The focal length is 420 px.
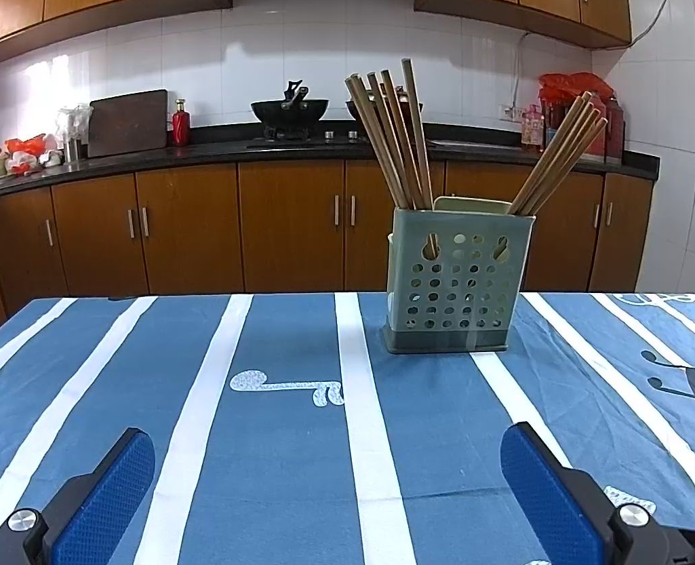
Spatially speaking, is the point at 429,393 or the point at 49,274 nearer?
the point at 429,393

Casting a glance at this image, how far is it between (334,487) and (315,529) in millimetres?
36

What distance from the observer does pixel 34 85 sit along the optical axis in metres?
1.545

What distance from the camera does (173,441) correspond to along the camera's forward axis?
268 mm

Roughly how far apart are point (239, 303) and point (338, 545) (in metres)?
0.346

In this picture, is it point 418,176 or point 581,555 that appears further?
point 418,176

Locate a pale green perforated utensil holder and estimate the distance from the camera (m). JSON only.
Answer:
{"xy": [455, 283], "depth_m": 0.379}

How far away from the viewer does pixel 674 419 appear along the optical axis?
28.2cm

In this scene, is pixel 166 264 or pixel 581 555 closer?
pixel 581 555

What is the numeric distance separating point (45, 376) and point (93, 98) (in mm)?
1913

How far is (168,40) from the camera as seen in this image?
5.318 feet

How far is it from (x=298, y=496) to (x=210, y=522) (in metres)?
0.057

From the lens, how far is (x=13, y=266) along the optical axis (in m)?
1.328

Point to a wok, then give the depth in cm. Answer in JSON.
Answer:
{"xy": [291, 110], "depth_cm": 146.7}

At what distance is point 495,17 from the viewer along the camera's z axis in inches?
66.05

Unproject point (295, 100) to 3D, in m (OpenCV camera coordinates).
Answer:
(-0.183, -0.666, 1.417)

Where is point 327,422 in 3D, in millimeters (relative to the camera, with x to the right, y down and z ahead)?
(-14, 105, 301)

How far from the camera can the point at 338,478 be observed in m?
0.248

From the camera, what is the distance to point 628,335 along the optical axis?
0.440 m
